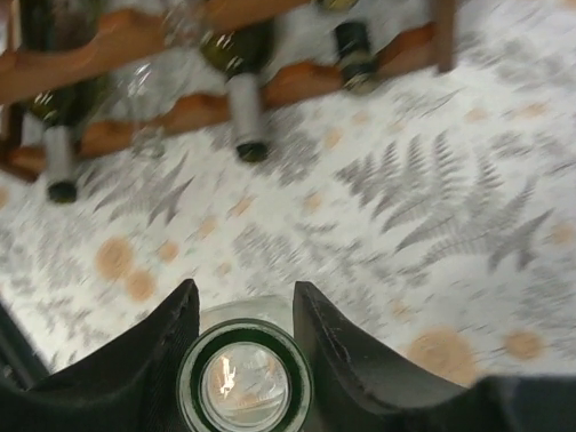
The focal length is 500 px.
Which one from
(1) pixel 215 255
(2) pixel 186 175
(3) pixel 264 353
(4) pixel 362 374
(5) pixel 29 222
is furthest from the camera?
(5) pixel 29 222

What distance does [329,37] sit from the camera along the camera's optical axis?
449mm

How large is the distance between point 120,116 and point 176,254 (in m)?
0.157

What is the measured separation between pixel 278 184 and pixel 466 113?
0.521ft

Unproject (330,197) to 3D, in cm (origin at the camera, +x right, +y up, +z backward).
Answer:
(3.4, 1.5, -40.8)

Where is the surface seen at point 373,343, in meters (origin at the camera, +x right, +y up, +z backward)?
(0.016, -0.024, -0.095)

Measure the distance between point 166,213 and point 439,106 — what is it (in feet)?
0.820

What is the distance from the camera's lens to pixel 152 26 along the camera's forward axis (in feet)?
1.069

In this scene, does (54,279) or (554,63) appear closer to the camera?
(554,63)

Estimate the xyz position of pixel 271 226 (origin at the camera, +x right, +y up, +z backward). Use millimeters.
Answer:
(-15, -9, -415)

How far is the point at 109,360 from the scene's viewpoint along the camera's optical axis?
84 millimetres

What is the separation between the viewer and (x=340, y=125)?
0.424m

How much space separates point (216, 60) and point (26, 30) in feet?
0.633

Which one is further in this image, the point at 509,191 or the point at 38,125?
the point at 38,125

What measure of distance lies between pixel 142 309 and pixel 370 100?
26.7cm

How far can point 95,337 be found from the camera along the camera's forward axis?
43.1 centimetres

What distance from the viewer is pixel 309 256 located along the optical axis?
39.8 cm

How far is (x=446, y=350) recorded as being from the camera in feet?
1.152

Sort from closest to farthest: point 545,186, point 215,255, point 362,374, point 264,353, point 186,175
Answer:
point 362,374
point 264,353
point 545,186
point 215,255
point 186,175

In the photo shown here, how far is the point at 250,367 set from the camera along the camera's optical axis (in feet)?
0.368

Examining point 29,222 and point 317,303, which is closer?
point 317,303

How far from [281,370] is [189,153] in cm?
37.2

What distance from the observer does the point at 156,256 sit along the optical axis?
1.435 ft
